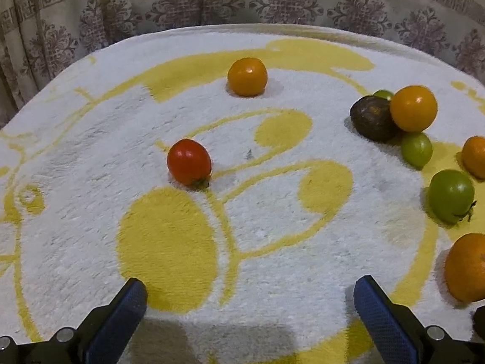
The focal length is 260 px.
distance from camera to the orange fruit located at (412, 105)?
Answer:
I'd say 14.7 centimeters.
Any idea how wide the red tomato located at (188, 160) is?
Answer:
Maybe 2.4 centimeters.
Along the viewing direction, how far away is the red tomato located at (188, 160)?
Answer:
It's roughly 13.9 centimeters from the lens.
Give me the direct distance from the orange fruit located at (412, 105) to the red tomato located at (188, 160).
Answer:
Just about 15.6 centimeters.
